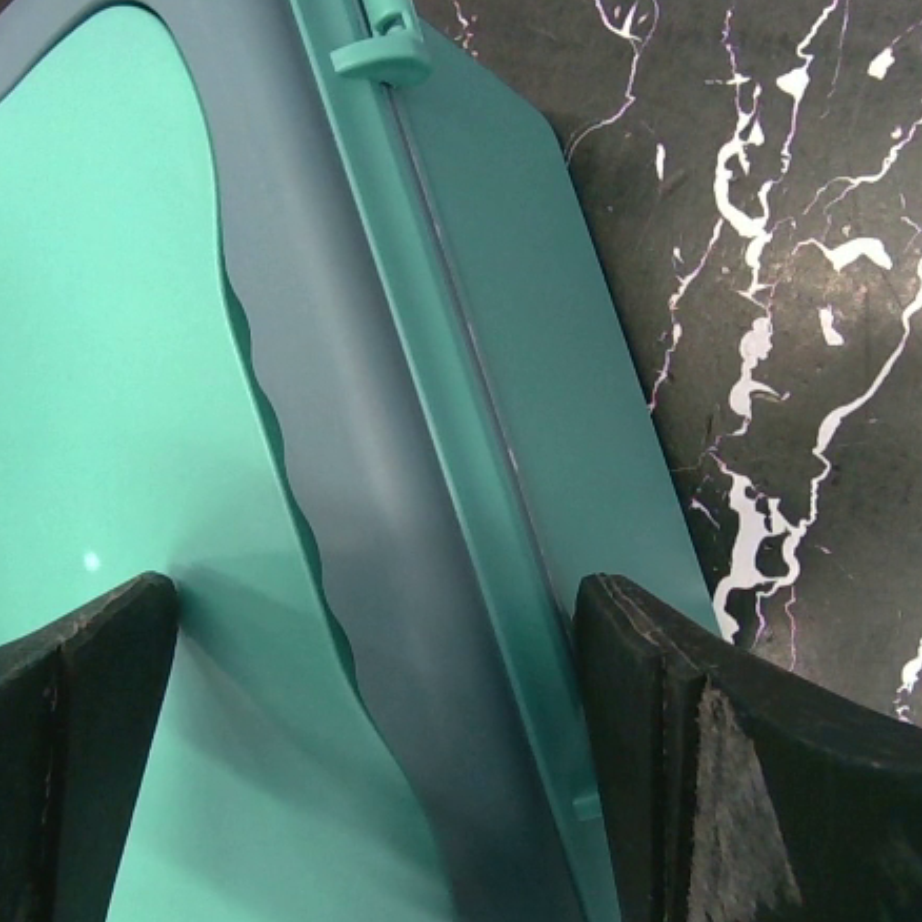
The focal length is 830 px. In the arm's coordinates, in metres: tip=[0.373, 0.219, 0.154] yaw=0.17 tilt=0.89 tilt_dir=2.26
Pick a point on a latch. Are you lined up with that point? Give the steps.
Latch: pixel (392, 55)
Where the gripper would land if it went straight down: (375, 587)
Offset right in the picture ≈ 0.004 m
Offset up in the picture ≈ 0.090 m
Picture right, in the arm's axes = (cos(yaw), sin(yaw)) = (cos(0.17), sin(0.17)) = (0.986, 0.169)
Picture up, in the arm's axes = (-sin(yaw), cos(yaw)) = (-0.169, 0.986)
Move = offset right · picture right + offset up · picture up = 0.004 · (0.986, 0.169) + 0.090 · (-0.169, 0.986) = (-0.011, 0.089) m
Target = tip + move = (0.373, 0.219) + (-0.011, 0.089) = (0.362, 0.308) m
Distance to move = √((-0.011)² + 0.089²) = 0.090 m
Lined up (within 0.02 m)? 0.090 ≥ 0.02, so no
